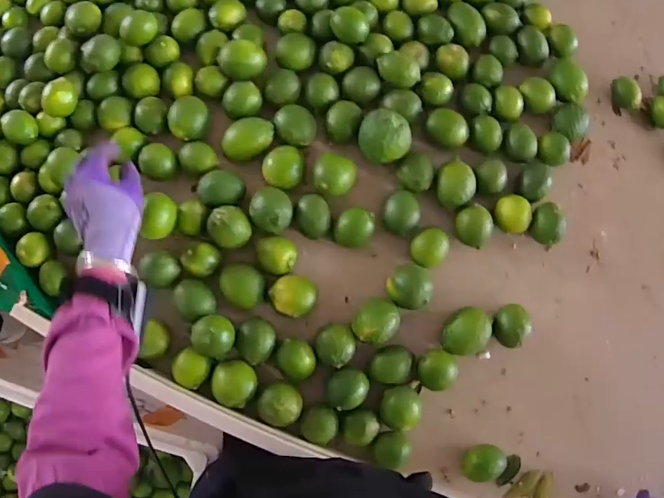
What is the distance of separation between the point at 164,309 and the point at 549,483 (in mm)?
587

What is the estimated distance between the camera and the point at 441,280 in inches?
26.02

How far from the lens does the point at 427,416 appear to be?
0.63m

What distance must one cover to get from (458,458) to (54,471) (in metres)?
0.50

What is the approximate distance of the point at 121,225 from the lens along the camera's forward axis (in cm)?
46.5

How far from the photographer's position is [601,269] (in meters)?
0.67

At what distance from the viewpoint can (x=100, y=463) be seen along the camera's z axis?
33.2 cm

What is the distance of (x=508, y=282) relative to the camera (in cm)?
66.1

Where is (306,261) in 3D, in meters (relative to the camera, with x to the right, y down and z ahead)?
(-0.032, 0.015, 0.646)

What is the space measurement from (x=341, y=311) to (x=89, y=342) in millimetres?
336

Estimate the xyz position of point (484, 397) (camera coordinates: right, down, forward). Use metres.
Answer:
(0.208, 0.196, 0.634)

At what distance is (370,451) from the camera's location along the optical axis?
0.60m

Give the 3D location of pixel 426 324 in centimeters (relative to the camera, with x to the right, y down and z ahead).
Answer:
(12.6, 9.9, 65.6)

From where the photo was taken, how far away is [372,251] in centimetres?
64.7

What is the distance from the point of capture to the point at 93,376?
39.4 centimetres
